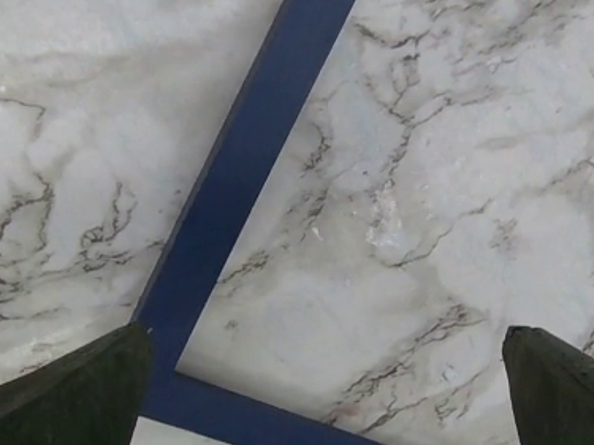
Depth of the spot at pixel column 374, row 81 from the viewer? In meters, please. about 0.249 m
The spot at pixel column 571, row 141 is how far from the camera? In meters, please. about 0.273 m
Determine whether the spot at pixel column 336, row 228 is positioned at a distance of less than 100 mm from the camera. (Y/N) N
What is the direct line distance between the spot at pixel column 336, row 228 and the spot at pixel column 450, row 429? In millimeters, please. about 117 mm
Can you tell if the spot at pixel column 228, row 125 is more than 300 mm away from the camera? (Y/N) N
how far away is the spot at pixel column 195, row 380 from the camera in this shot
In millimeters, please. about 248 mm
